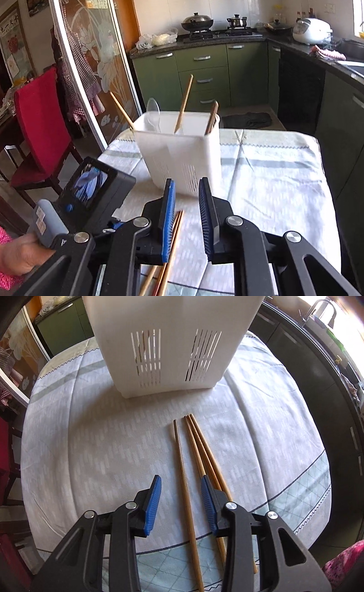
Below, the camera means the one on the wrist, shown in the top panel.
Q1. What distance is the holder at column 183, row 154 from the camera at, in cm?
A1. The camera sees the holder at column 183, row 154 at a depth of 30cm.

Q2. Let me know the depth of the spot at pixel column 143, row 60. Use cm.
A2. The z-distance from the camera to the spot at pixel column 143, row 60 is 160cm.

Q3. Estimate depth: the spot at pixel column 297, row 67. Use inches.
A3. The spot at pixel column 297, row 67 has a depth from the camera of 41in.

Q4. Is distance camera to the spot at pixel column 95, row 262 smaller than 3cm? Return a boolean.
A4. false

